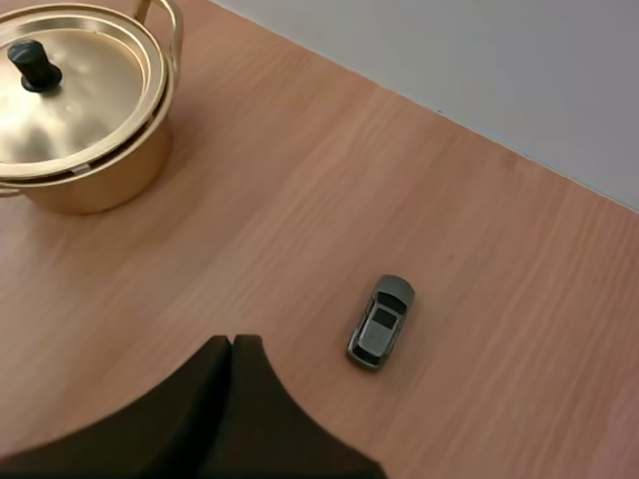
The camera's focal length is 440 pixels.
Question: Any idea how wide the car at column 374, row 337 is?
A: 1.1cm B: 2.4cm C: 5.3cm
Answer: B

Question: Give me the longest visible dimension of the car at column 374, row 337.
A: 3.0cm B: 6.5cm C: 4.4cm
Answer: B

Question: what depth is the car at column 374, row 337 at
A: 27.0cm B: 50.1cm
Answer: A

